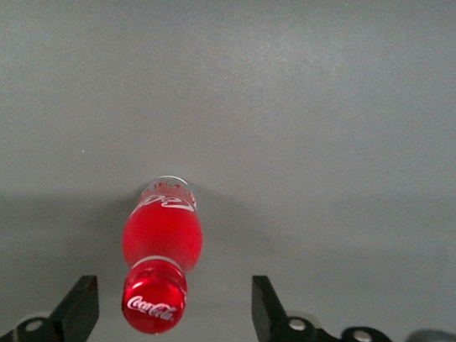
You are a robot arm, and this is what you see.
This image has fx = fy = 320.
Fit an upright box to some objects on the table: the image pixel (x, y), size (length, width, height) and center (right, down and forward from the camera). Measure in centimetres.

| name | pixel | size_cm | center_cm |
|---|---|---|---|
| red coca-cola bottle | [162, 237] | [4.6, 4.2, 18.0] | [-4.3, 3.4, 22.0] |

